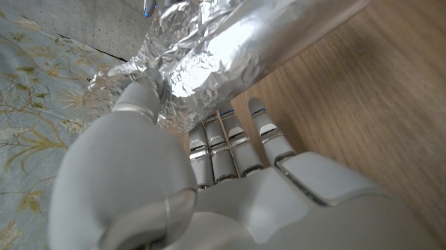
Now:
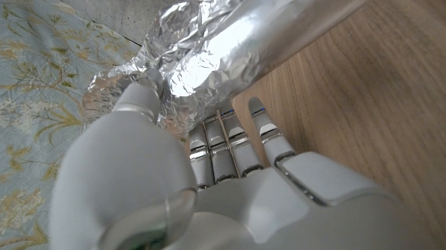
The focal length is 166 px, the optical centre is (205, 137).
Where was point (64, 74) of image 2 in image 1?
[34, 94]
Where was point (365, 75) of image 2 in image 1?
[316, 80]
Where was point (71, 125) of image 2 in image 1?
[45, 149]
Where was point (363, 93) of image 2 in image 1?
[315, 97]
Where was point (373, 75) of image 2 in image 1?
[322, 79]
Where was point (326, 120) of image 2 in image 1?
[288, 123]
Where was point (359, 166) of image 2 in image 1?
hidden
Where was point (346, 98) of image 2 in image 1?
[303, 101]
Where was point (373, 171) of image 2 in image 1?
hidden
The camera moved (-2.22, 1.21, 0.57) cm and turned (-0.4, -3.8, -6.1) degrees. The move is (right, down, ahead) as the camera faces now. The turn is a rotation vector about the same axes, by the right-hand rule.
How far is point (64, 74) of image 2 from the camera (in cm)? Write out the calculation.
In image 1: (34, 94)
Lens distortion: small
Corrected for the turn = (34, 94) rotated by (0.4, 3.8, 6.1) degrees = (60, 79)
Shift in y = 79 − 74 = 5 px, too small to triangulate
Depth ≈ 56.9 cm
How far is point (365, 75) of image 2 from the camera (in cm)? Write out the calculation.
In image 1: (316, 80)
Lens distortion: small, but non-square pixels can throw off triangulation
Depth ≈ 16.7 cm
